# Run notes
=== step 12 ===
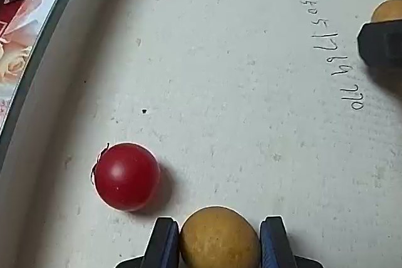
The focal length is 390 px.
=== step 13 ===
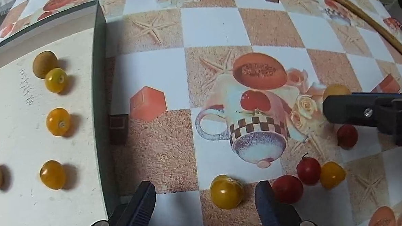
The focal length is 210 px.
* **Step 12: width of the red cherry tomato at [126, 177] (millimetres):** 23
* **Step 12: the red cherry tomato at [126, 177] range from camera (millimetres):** 122
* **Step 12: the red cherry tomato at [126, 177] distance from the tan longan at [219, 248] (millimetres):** 38
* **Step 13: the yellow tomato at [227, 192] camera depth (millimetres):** 131
